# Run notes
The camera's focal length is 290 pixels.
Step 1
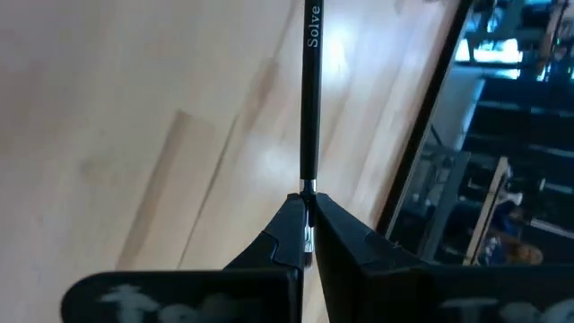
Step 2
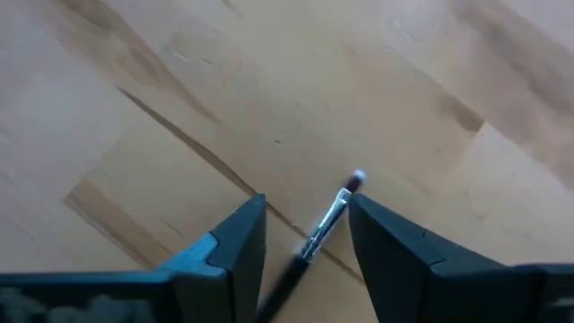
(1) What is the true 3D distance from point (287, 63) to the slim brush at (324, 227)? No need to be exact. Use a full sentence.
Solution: The slim brush at (324, 227) lies at a distance from point (287, 63) of about 0.07 m.
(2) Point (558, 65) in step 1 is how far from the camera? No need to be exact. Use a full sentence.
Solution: Point (558, 65) in step 1 lies at roughly 2.84 m from the camera.
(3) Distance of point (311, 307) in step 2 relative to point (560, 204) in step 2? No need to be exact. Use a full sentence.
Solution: The Euclidean distance from point (560, 204) in step 2 to point (311, 307) in step 2 measures 0.11 m.
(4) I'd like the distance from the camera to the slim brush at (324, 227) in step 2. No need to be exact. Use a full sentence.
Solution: From the lens, the slim brush at (324, 227) in step 2 is about 0.11 m away.
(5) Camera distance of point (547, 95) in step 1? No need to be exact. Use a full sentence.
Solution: The estimated depth of point (547, 95) in step 1 from the camera is 3.05 m.
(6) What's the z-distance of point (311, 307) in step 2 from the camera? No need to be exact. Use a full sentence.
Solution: The depth of point (311, 307) in step 2 is 0.11 m.
